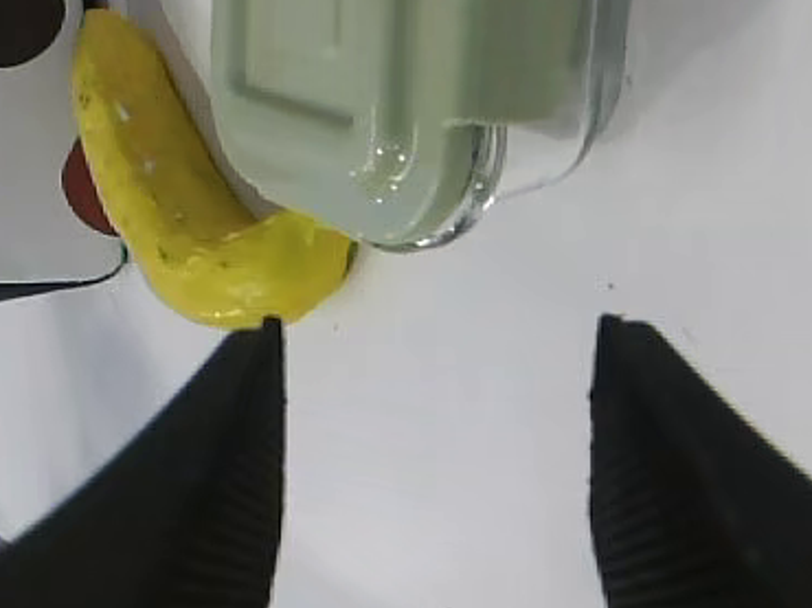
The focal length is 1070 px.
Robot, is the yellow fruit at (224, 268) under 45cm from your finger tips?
Yes
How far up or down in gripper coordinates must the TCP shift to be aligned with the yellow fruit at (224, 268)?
Down: 9.0cm
